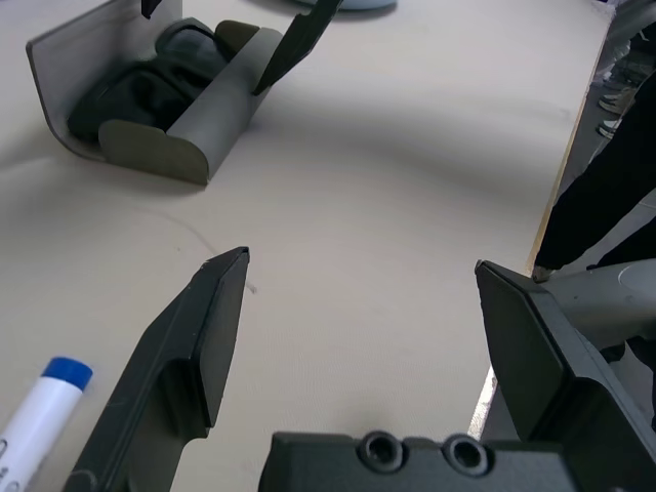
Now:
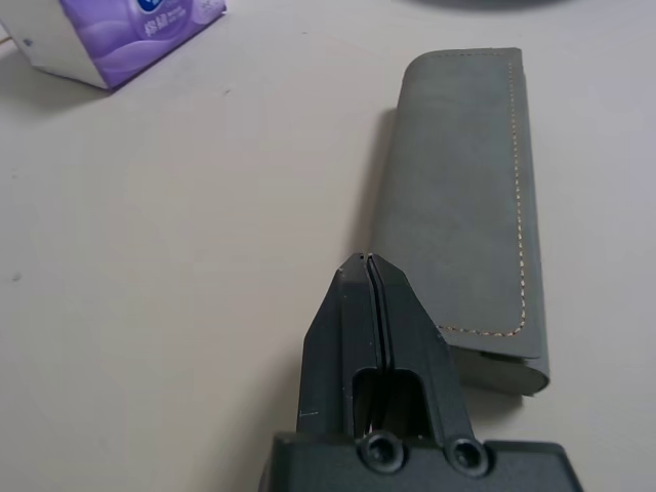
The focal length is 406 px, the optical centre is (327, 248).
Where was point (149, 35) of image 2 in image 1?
out of view
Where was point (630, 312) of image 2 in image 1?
[293, 161]
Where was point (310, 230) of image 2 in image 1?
hidden
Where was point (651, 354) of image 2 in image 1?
[293, 178]
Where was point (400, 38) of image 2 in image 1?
[226, 17]
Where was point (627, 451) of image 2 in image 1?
[254, 212]
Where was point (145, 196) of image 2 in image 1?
out of view
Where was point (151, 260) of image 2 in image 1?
out of view
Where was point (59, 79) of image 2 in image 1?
out of view
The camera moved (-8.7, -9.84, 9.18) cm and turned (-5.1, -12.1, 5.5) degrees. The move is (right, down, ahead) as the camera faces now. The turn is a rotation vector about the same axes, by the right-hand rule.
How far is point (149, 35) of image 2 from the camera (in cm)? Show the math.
Same point in image 1: out of view, so can't triangulate
Depth by eye ≈ 26.5 cm
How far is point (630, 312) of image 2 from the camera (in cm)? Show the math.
Same point in image 1: (293, 161)
Lens distortion: small
With the camera's turn undone = (293, 161) rotated by (5.1, 12.1, -5.5) degrees = (369, 122)
Disparity in x = 369 − 630 = -261 px
Pixels from centre = 369 − 327 = 42 px
Depth = (focal length × move right − pixels from centre × move ahead) ÷ disparity = (406 × (-8.7) − 42 × 9.18) ÷ (-261) = (-3532.2 − 385.56) ÷ (-261) = -3917.76 ÷ (-261) = 15.0 cm
